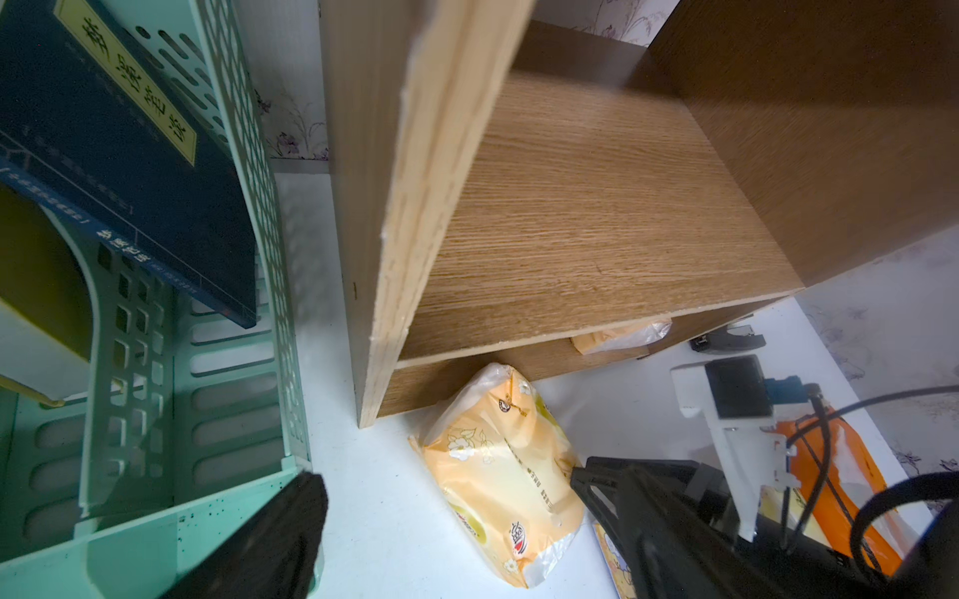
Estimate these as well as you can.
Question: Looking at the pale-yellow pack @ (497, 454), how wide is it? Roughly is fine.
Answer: 10cm

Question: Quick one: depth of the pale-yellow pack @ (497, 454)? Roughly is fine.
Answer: 24cm

